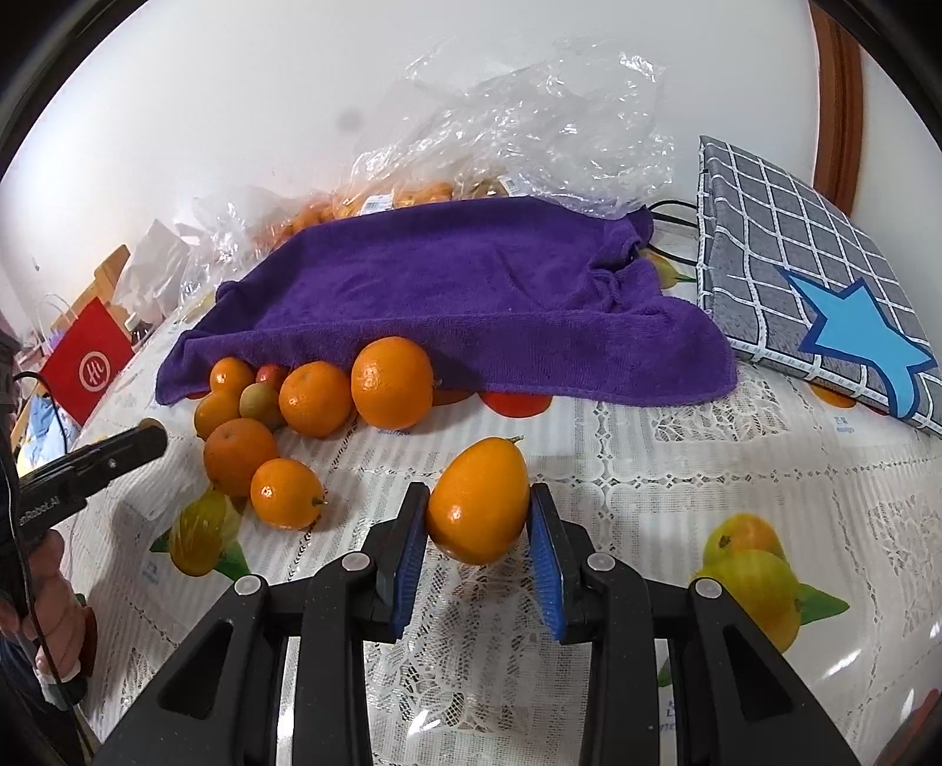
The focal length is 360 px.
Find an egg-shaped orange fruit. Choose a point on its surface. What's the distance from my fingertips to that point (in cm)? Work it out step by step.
Where the fingertips would meet: pixel (481, 500), depth ≈ 12.9 cm
Egg-shaped orange fruit: pixel (478, 501), depth ≈ 9.6 cm
Forward = object depth - fingertip depth = 9.6 - 12.9 = -3.3 cm
Right of the fingertips ≈ -0.1 cm
Down from the fingertips ≈ -0.9 cm
Distance = √(forward² + right² + down²) = √((-3.3)² + (-0.1)² + (-0.9)²) = 3.4 cm
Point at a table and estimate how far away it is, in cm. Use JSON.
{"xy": [677, 472], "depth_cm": 13.3}
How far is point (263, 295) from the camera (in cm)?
28.8
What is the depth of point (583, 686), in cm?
8.3
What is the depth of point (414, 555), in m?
0.084
